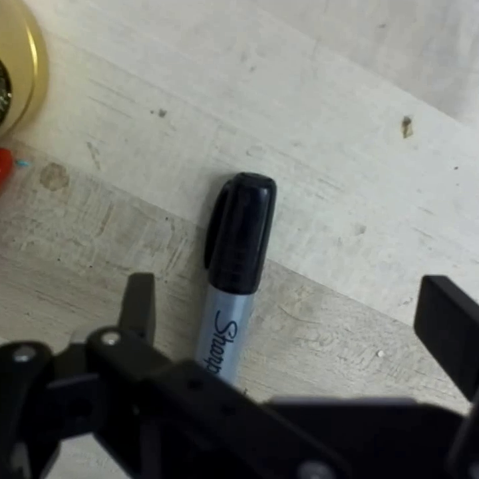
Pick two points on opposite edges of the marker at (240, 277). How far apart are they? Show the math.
Physical size ≈ 2.2 cm
Edges: (207, 271), (259, 281)
Size in the image = √((259 - 207)² + (281 - 271)²) = 53 px
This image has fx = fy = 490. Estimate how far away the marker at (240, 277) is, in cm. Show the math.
Depth = focal length × physical size / size in the image = 490 × 2.2 / 53 = 20.3 cm
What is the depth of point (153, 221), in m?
0.220
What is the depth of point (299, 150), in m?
0.211
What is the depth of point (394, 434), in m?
0.088
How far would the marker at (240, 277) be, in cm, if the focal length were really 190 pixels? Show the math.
Depth = focal length × physical size / size in the image = 190 × 2.2 / 53 = 7.9 cm
